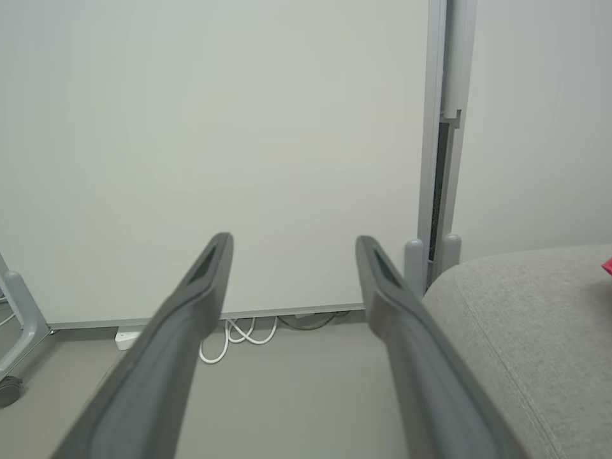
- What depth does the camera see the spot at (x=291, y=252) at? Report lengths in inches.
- 26.9 in
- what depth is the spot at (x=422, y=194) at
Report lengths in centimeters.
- 63.4 cm
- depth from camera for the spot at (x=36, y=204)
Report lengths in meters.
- 0.629 m
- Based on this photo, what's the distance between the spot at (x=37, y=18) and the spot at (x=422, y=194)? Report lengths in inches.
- 30.0 in
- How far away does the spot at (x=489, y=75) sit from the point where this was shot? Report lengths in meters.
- 0.544 m
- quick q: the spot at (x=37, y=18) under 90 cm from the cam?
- yes
